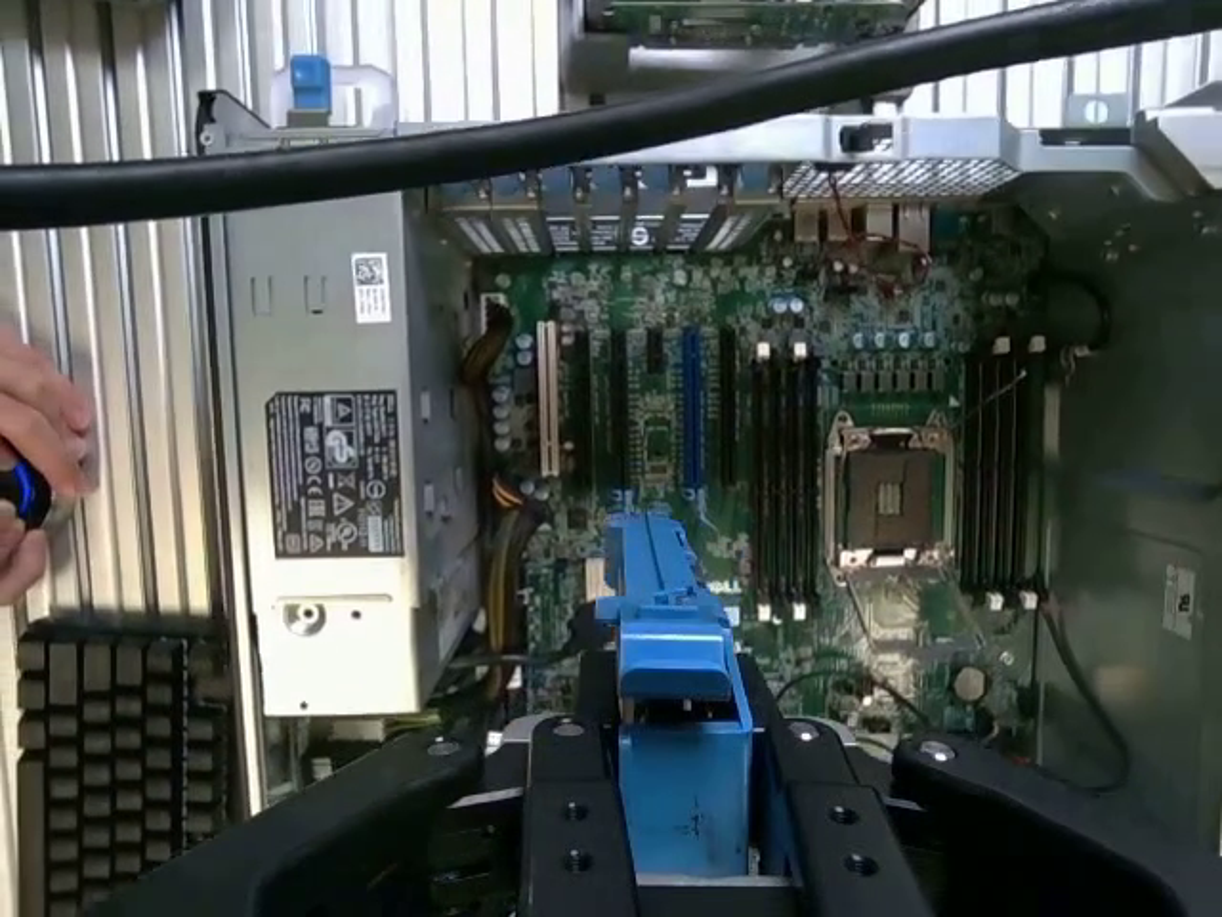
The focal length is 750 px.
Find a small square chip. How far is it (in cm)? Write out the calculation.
Location: (888, 482)
Edges: (888, 551), (894, 450)
Size in pixels = √((894 - 888)² + (551 - 450)²) = 101 px
Physical size ≈ 6.0 cm
Depth = focal length · physical size / size in pixels = 750 · 6.0 / 101 = 44.6 cm
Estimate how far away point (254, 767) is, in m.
0.30
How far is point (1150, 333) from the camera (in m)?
0.35
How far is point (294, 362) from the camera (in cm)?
28.5
